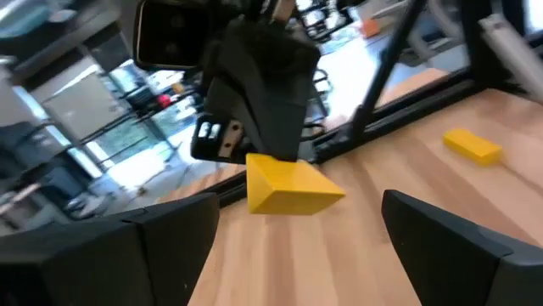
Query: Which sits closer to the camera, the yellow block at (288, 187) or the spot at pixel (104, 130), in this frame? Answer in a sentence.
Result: In the depth comparison of the yellow block at (288, 187) and the spot at pixel (104, 130), the closer one is the yellow block at (288, 187).
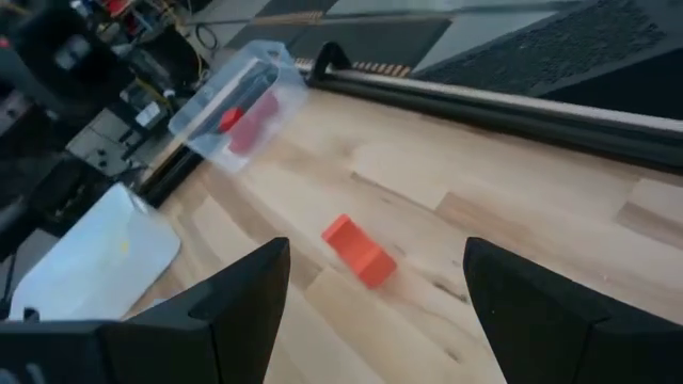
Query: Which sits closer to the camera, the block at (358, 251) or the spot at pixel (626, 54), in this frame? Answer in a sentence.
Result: In the depth comparison of the block at (358, 251) and the spot at pixel (626, 54), the closer one is the block at (358, 251).
